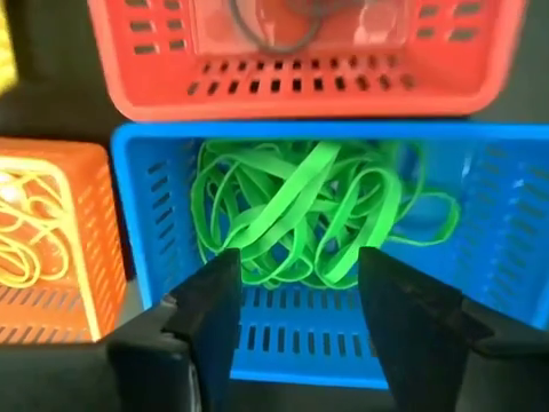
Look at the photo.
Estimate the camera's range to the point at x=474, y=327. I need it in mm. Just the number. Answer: 63
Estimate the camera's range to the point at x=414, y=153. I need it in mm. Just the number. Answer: 168
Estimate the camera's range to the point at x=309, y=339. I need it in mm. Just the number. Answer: 178
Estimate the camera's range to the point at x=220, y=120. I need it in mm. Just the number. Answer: 115
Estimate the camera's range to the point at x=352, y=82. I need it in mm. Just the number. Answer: 122
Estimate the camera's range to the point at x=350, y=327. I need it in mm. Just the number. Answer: 180
